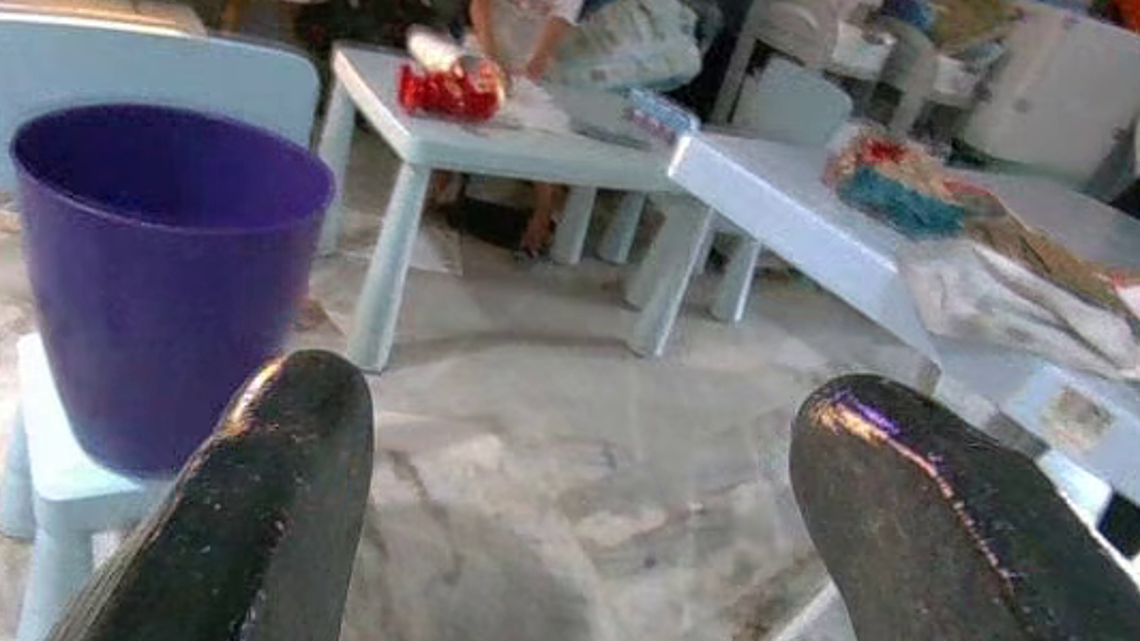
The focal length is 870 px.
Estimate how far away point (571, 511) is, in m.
1.43
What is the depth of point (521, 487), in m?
1.45
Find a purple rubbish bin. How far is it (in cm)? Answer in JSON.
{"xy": [198, 181], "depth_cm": 92.1}
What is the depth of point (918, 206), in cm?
66.5
